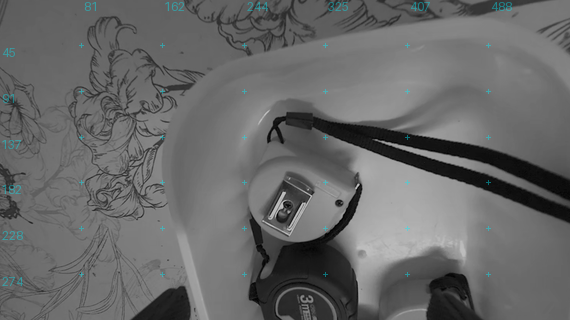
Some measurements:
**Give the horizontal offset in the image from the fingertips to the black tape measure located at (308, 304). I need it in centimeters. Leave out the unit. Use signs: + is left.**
0.3

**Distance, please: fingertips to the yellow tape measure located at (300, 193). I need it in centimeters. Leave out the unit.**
6.1

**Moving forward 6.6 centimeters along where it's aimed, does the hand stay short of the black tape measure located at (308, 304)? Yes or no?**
No.

